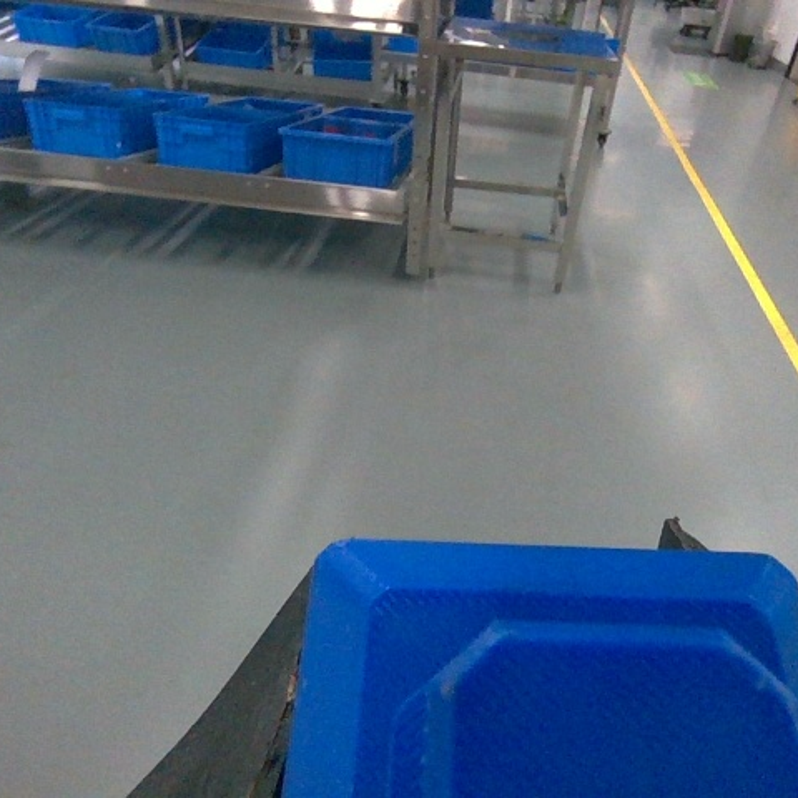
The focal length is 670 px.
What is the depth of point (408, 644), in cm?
6.2
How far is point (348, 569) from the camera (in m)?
0.065
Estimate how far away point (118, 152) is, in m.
2.205
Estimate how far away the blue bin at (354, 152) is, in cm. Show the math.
True span ≈ 36.0 cm
Edge pixels: (283, 144), (399, 157)
Span in pixels = √((399 − 283)² + (157 − 144)²) = 117 px
Distance from the camera = focal length × true span / span in pixels = 670 × 36.0 / 117 = 206.2 cm
